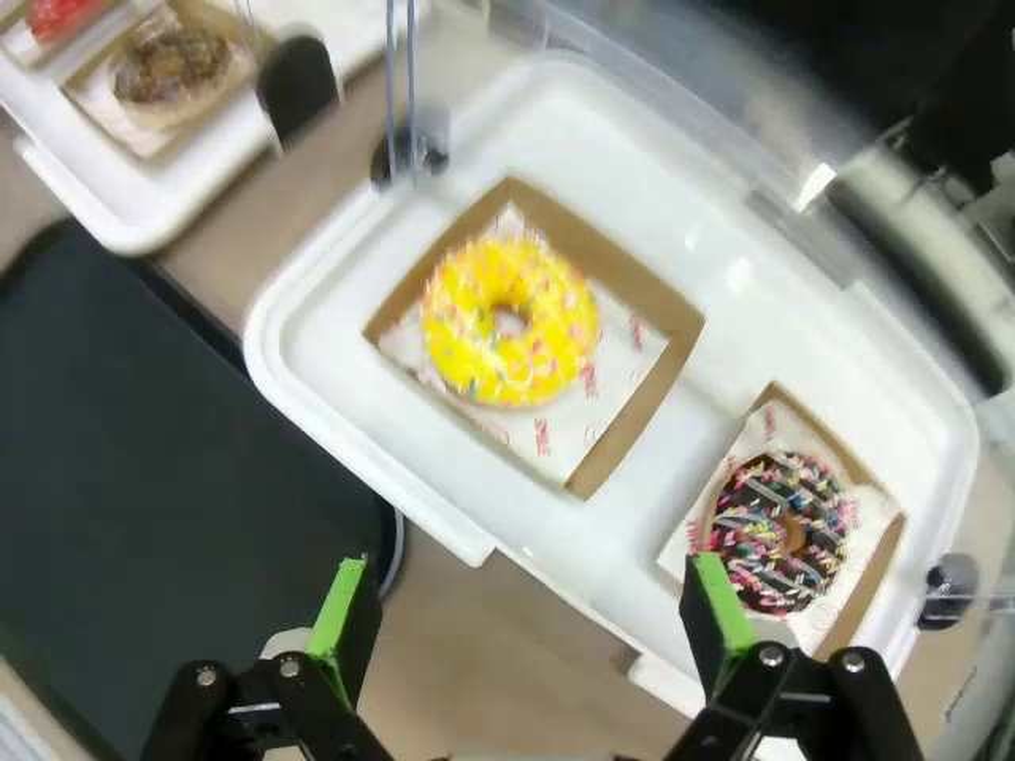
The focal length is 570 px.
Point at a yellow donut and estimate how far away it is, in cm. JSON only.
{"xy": [498, 371], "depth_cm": 28.4}
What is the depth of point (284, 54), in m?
0.272
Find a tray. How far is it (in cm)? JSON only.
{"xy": [555, 122], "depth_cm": 36.3}
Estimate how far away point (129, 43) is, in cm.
31.7
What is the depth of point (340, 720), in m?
0.077
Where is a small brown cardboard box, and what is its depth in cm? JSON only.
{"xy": [605, 262], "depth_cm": 32.1}
